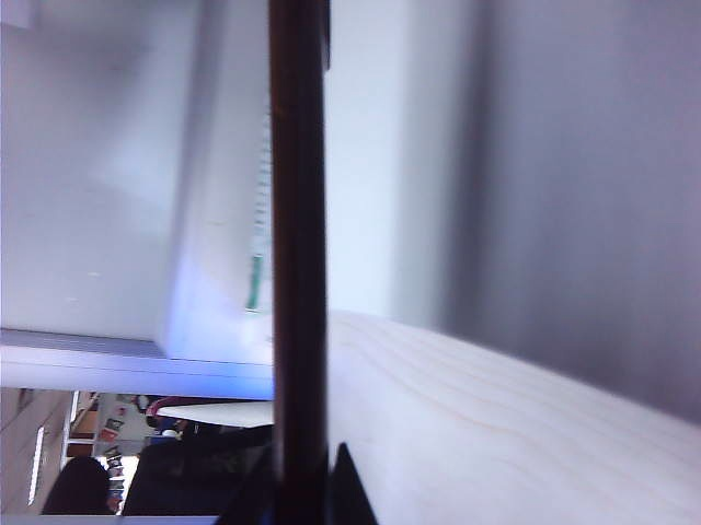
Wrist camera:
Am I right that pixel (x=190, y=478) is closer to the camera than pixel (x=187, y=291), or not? no
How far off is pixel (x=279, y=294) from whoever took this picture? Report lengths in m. 0.090 metres
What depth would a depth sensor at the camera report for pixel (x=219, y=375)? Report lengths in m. 0.629 metres
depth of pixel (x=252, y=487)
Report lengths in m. 0.083 metres
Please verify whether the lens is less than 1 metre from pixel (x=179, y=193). yes
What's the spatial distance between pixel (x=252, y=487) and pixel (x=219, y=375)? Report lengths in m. 0.578 metres
